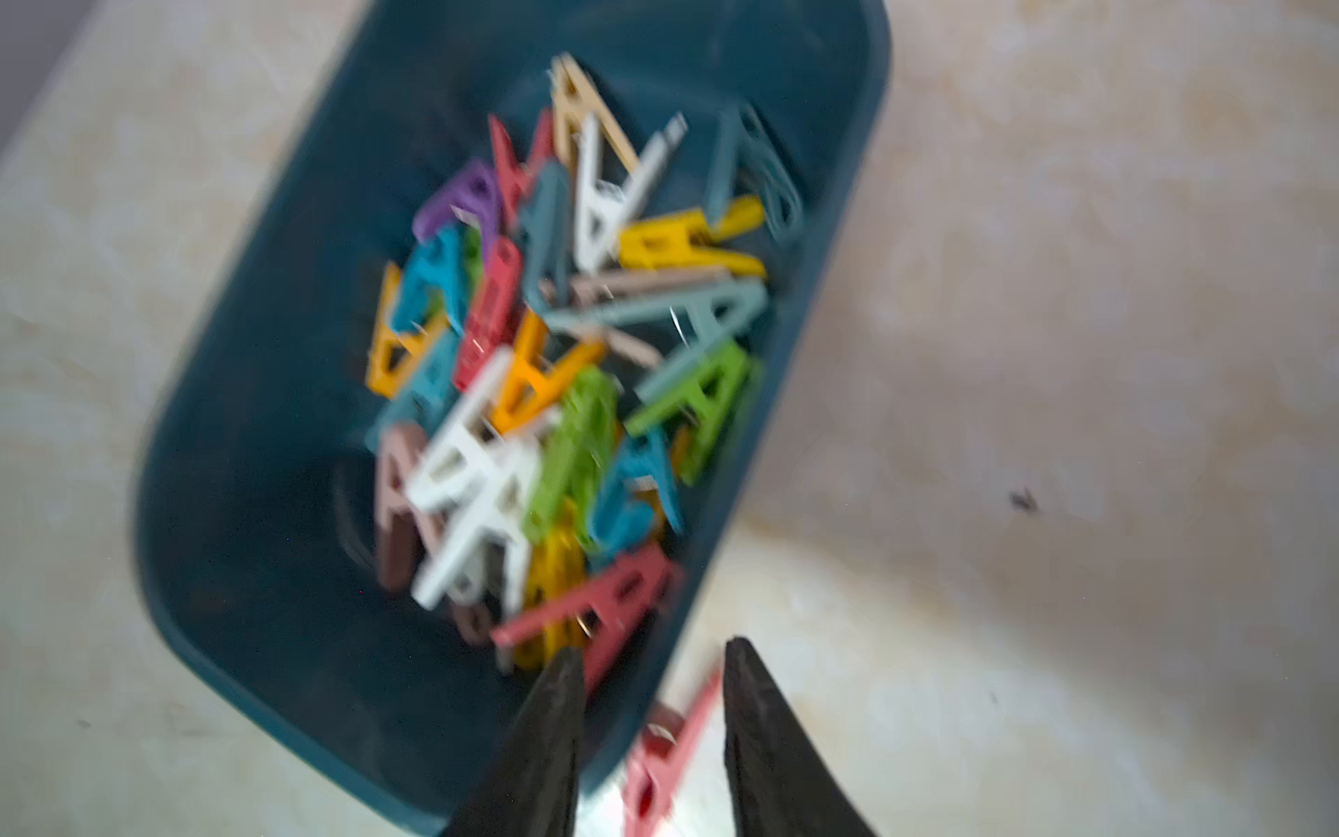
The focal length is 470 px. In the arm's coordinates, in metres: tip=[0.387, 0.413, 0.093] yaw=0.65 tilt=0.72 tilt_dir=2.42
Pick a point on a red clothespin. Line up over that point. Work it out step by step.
Red clothespin: pixel (621, 594)
Spot straight below the gripper: (668, 663)
Gap right in the picture ≈ -0.021 m
Gap up in the picture ≈ 0.009 m
Picture right, in the arm's axes = (cos(yaw), sin(yaw)) = (cos(0.65), sin(0.65)) = (0.796, 0.605)
Picture up, in the arm's axes = (-sin(yaw), cos(yaw)) = (-0.605, 0.796)
Move = gap right * picture right + gap up * picture up = -0.021 * (0.796, 0.605) + 0.009 * (-0.605, 0.796) = (-0.022, -0.006) m
Goal = tip + move = (0.387, 0.413) + (-0.022, -0.006) = (0.365, 0.407) m
Distance to move = sqrt((-0.022)^2 + (-0.006)^2) = 0.023 m
Lined up before moving (within 0.02 m)? 0.023 >= 0.02, so no
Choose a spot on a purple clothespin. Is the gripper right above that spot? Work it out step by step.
Purple clothespin: pixel (467, 201)
Spot straight below the gripper: (668, 663)
Gap right in the picture ≈ -0.088 m
Gap up in the picture ≈ 0.147 m
Picture right, in the arm's axes = (cos(yaw), sin(yaw)) = (cos(0.65), sin(0.65)) = (0.796, 0.605)
Picture up, in the arm's axes = (-sin(yaw), cos(yaw)) = (-0.605, 0.796)
Move = gap right * picture right + gap up * picture up = -0.088 * (0.796, 0.605) + 0.147 * (-0.605, 0.796) = (-0.159, 0.064) m
Goal = tip + move = (0.387, 0.413) + (-0.159, 0.064) = (0.228, 0.477) m
Distance to move = sqrt((-0.159)^2 + 0.064^2) = 0.171 m
Lined up (within 0.02 m)? 0.171 >= 0.02, so no
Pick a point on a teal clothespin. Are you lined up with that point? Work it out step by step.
Teal clothespin: pixel (746, 149)
Spot straight below the gripper: (668, 663)
Gap right in the picture ≈ 0.024 m
Gap up in the picture ≈ 0.164 m
Picture right, in the arm's axes = (cos(yaw), sin(yaw)) = (cos(0.65), sin(0.65)) = (0.796, 0.605)
Picture up, in the arm's axes = (-sin(yaw), cos(yaw)) = (-0.605, 0.796)
Move = gap right * picture right + gap up * picture up = 0.024 * (0.796, 0.605) + 0.164 * (-0.605, 0.796) = (-0.080, 0.145) m
Goal = tip + move = (0.387, 0.413) + (-0.080, 0.145) = (0.307, 0.558) m
Distance to move = sqrt((-0.080)^2 + 0.145^2) = 0.166 m
Lined up (within 0.02 m)? 0.166 >= 0.02, so no
